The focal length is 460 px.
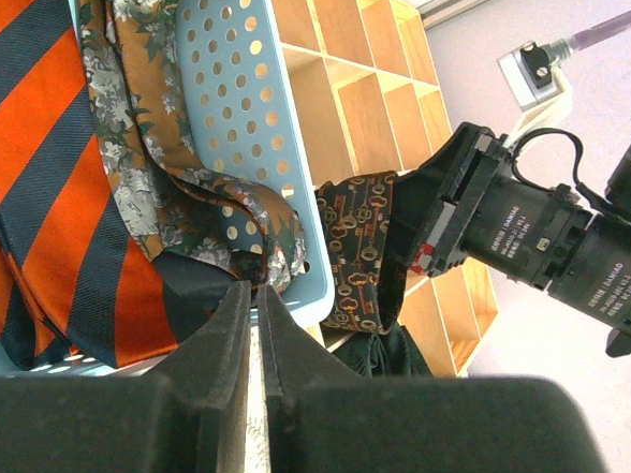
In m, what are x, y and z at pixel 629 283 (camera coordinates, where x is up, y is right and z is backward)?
(-0.026, 0.172, -0.274)

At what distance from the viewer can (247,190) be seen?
24.6cm

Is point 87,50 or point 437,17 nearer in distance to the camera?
point 87,50

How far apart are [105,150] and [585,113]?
0.60 meters

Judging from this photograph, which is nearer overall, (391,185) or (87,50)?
(87,50)

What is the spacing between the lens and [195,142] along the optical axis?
0.985 ft

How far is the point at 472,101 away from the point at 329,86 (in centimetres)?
37.3

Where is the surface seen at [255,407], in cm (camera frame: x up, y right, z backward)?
(-11.6, -4.1, -31.1)

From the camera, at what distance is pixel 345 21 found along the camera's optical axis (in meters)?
0.48

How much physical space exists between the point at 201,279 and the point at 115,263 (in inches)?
1.82

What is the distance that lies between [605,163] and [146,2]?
58.7cm

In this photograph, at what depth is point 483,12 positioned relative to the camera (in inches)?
26.02

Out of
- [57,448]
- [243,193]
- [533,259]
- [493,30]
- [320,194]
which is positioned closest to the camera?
[57,448]

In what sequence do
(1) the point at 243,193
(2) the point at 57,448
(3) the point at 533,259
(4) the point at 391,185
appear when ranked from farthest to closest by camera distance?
(4) the point at 391,185 → (3) the point at 533,259 → (1) the point at 243,193 → (2) the point at 57,448

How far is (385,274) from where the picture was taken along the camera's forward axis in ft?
1.13

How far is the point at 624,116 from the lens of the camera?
0.60 metres

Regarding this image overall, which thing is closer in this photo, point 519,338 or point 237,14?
point 237,14

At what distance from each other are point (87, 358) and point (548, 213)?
26.5 centimetres

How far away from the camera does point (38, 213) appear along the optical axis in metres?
0.20

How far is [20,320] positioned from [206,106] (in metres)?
0.17

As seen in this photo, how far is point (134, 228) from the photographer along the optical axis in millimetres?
246

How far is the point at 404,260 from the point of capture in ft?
1.08

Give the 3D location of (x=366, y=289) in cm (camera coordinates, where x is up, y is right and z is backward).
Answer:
(-3.7, 3.4, -32.8)
